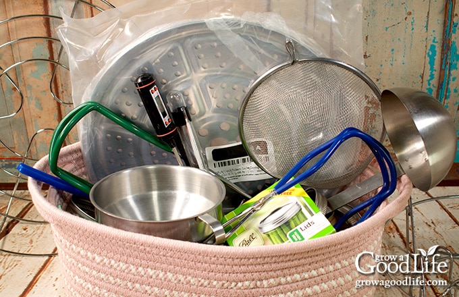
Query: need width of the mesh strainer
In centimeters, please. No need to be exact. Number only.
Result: 16
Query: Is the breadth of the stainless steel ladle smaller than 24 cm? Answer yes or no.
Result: yes
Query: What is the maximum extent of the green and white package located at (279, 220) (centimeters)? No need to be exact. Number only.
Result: 10
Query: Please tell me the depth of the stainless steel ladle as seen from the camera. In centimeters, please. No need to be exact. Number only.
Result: 83
